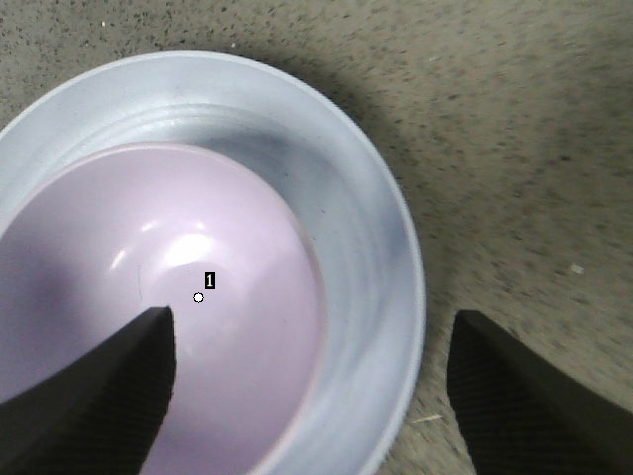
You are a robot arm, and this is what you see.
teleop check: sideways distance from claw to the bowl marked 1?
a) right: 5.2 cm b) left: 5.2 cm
b)
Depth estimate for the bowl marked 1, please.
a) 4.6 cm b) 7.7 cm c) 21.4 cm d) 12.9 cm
c)
